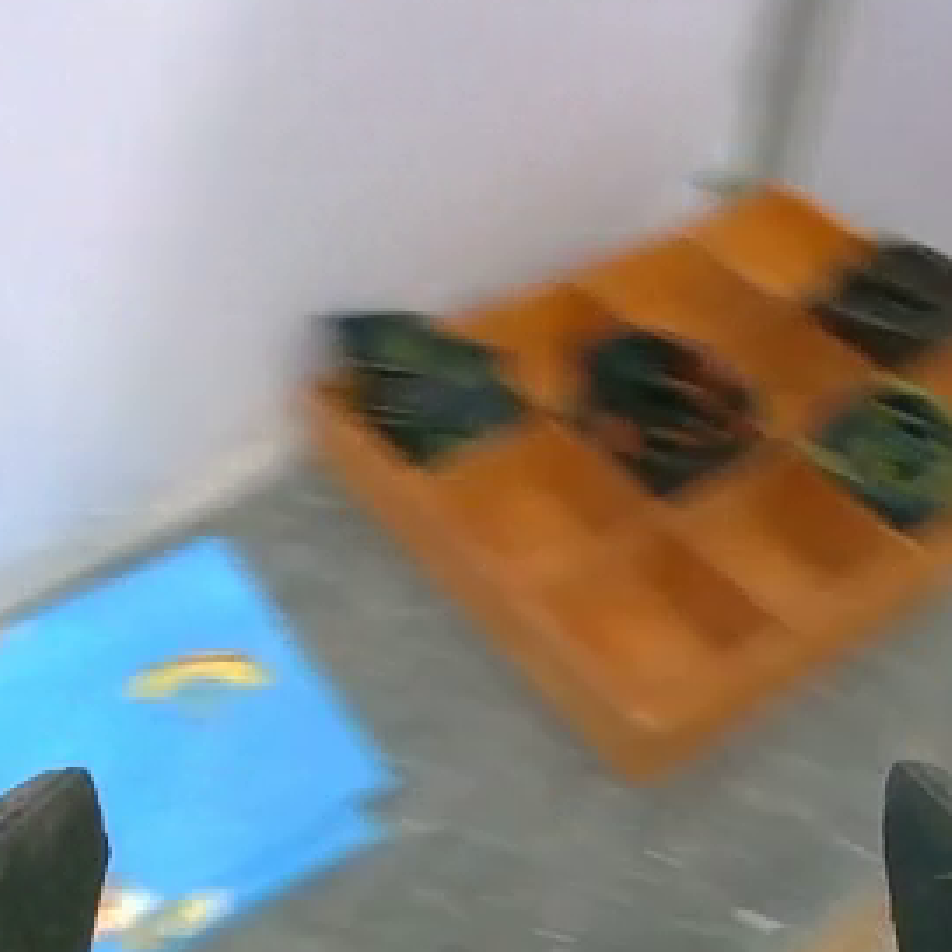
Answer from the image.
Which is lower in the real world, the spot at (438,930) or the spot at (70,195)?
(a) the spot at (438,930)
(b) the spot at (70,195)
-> a
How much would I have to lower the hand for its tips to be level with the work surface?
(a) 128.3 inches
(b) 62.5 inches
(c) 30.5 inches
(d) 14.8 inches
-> d
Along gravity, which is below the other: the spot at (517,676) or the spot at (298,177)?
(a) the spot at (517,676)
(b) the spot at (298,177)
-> a
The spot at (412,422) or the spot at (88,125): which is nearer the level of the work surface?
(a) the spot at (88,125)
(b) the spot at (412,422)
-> b
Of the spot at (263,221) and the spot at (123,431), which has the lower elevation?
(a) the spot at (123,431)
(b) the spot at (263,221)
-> a
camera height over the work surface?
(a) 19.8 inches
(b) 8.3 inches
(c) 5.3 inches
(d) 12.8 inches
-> a
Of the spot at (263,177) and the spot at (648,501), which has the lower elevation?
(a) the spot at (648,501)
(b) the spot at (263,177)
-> a
